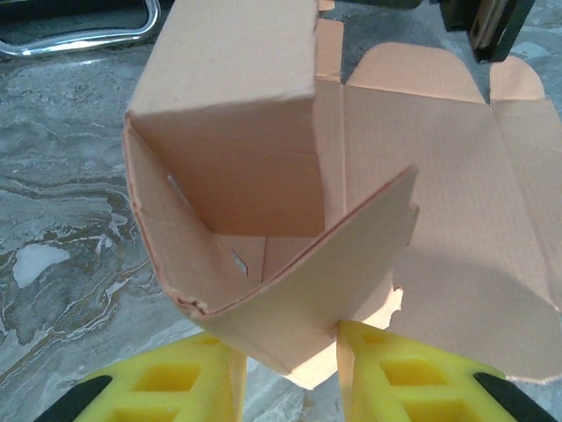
Input: Which of these is closer to the viewer: the metal handle seen at <88, 35> or the surface at <535, 322>?
Options: the surface at <535, 322> | the metal handle seen at <88, 35>
Output: the surface at <535, 322>
Input: Is the surface at <18, 325> at a shallower depth than the surface at <133, 68>?
Options: Yes | No
Output: Yes
Input: From the camera, how far is the surface at <122, 32>?
Options: 0.22 meters | 0.45 meters | 0.91 meters | 1.86 meters
Output: 0.22 meters
Input: What's nearer the camera in this picture, the surface at <437, 323> or the surface at <503, 206>?
Options: the surface at <503, 206> | the surface at <437, 323>
Output: the surface at <437, 323>
Input: How far are the surface at <437, 323> and the metal handle seen at <88, 35> from each other?
Options: 0.26 meters | 0.15 meters
Output: 0.26 meters
Input: From this vantage point, how far off is the surface at <409, 162>?
Options: 0.57 meters | 0.97 meters | 0.33 meters | 0.19 meters
Output: 0.19 meters
